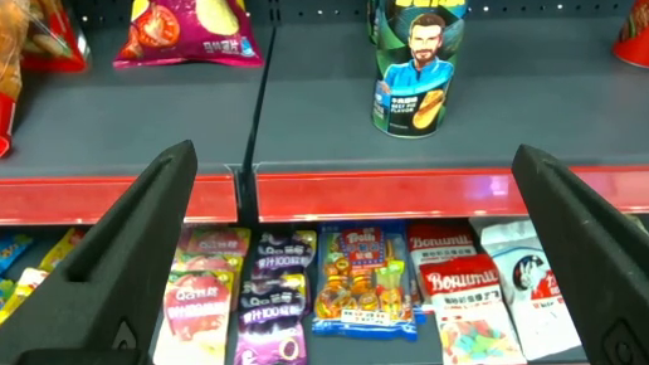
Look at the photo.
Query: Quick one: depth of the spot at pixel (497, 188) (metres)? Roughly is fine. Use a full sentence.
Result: From where the picture was taken, the spot at pixel (497, 188) is about 0.33m away.
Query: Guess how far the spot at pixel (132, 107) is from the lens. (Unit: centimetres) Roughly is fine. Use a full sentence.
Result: The spot at pixel (132, 107) is at a depth of 40cm.
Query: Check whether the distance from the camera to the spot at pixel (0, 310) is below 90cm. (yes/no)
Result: yes
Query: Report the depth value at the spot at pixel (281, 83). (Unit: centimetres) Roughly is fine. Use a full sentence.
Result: The spot at pixel (281, 83) sits 42cm from the camera.
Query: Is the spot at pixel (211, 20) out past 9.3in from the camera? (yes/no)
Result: yes
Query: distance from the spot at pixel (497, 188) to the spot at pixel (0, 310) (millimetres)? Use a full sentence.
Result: The Euclidean distance from the spot at pixel (497, 188) to the spot at pixel (0, 310) measures 774mm.
